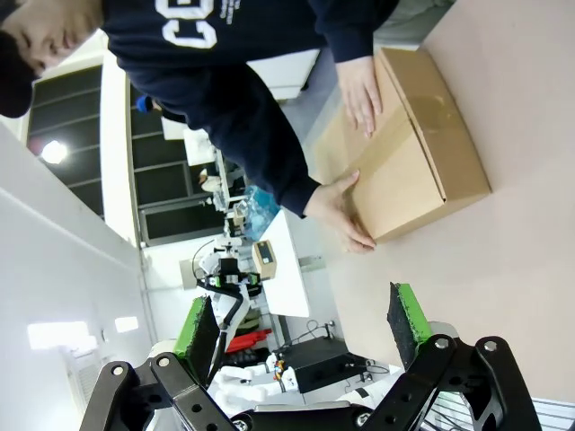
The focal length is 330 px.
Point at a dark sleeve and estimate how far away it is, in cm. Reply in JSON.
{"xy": [225, 101], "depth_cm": 59.0}
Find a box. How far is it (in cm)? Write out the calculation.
Position in the image: (262, 251)
Opposite edges: (259, 241), (270, 278)
Span in pixels = sqrt((270 - 259)^2 + (278 - 241)^2) = 39 px
Physical span ≈ 25.8 cm
Distance = focal length * physical span / span in pixels = 330 * 25.8 / 39 = 218.3 cm
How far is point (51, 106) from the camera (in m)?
4.206
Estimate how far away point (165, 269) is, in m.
5.019
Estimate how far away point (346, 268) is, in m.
0.950
